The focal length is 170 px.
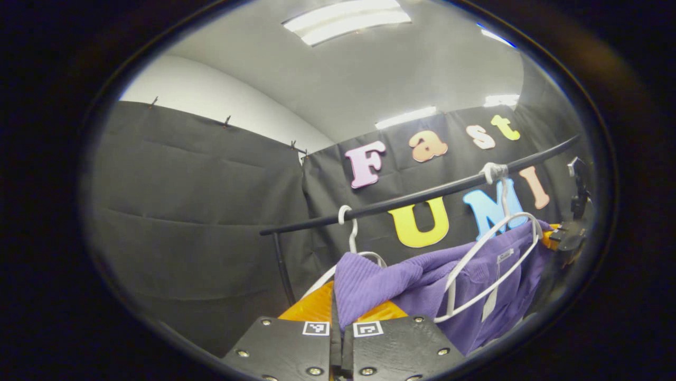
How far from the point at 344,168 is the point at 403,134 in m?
0.515

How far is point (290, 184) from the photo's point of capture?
1183 millimetres

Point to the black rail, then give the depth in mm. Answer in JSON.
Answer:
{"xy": [422, 196], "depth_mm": 214}

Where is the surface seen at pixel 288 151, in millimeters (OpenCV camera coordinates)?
(-419, -398, 1352)

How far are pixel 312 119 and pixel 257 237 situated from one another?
233.2 cm

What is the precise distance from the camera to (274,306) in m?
0.634

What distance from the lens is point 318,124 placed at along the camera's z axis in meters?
2.631

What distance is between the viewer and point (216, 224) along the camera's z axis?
63.0 centimetres

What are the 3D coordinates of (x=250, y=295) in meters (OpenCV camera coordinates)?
(-0.417, 0.552, 0.578)

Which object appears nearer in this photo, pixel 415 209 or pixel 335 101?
pixel 415 209

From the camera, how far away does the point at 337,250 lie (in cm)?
95.4

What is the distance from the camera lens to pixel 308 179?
1.271 metres

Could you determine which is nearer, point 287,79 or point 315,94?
point 287,79

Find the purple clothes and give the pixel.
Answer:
(422, 280)

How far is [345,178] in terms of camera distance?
1.156 meters

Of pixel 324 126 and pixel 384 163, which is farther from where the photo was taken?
pixel 324 126

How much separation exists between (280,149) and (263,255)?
922mm

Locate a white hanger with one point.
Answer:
(491, 264)

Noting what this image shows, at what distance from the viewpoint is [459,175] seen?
0.771 metres

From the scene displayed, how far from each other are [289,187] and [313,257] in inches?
22.71
